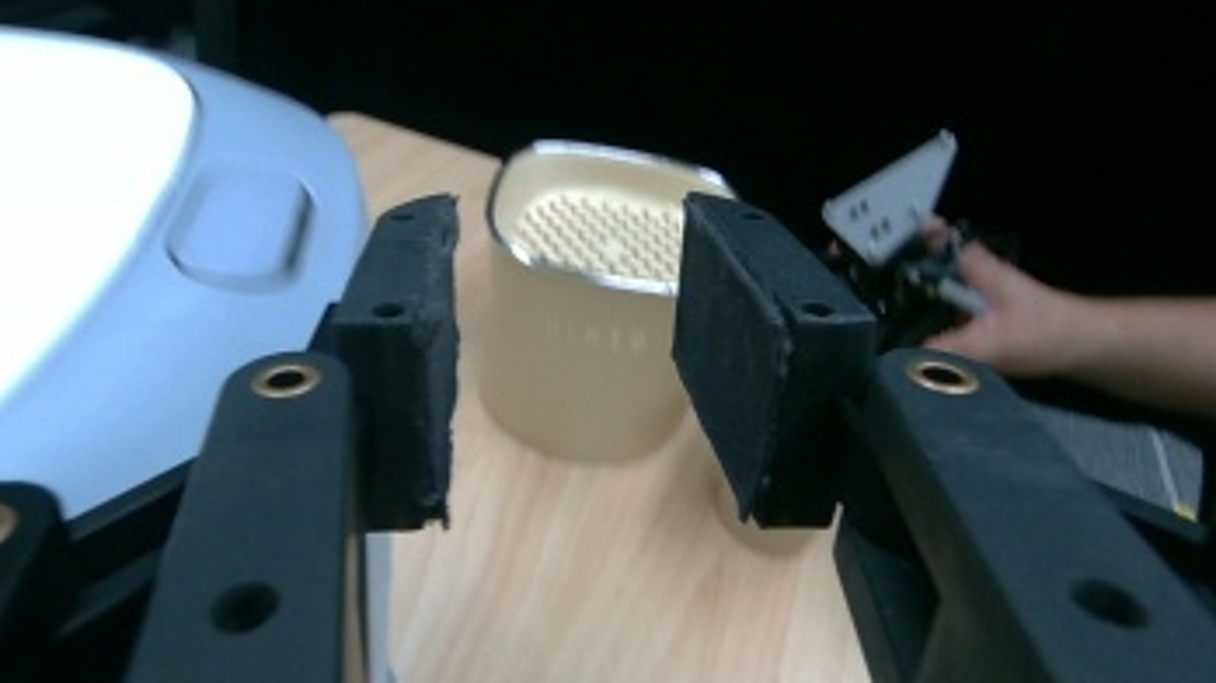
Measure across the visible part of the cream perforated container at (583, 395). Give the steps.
Physical size: about 19.1 cm
Opposite edges: (556, 455), (619, 148)
Size in pixels = sqrt((619 - 556)^2 + (455 - 148)^2) = 313 px
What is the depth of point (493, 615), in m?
0.35
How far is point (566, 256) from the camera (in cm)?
41.5
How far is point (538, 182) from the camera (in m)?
0.46
